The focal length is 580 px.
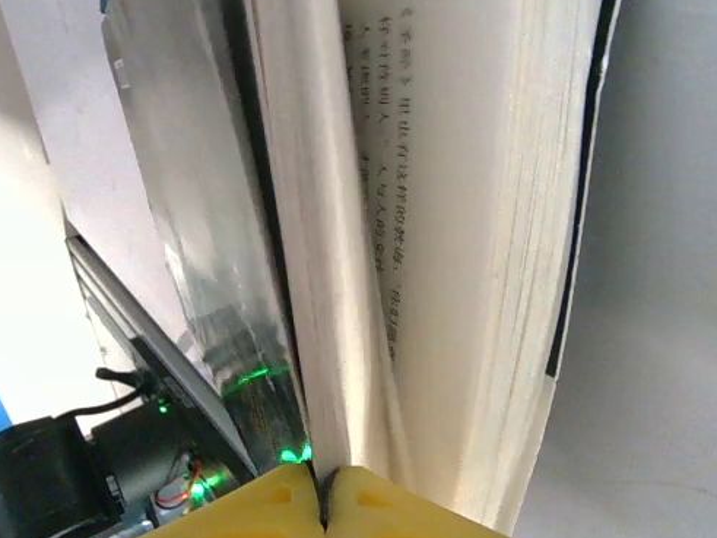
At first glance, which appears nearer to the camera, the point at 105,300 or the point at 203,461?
the point at 203,461

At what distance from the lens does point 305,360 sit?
0.08 m

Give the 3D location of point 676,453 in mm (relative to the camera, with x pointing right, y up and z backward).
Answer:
(57, -33, -104)

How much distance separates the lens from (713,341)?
92 millimetres

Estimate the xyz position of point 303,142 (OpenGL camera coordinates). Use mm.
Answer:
(-7, 16, -74)

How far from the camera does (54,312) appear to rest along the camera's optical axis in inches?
25.31

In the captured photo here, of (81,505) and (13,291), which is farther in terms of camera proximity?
(13,291)

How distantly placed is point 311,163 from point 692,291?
0.207 feet

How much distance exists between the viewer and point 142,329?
450 mm

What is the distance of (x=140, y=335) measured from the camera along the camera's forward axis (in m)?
0.46

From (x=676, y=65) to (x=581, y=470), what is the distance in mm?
82

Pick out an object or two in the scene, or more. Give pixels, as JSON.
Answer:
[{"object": "pages", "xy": [441, 233]}]

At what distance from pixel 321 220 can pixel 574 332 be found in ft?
0.20

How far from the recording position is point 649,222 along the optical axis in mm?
94

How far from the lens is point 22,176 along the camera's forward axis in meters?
0.57

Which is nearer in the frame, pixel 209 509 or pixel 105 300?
pixel 209 509

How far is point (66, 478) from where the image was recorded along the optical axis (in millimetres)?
345
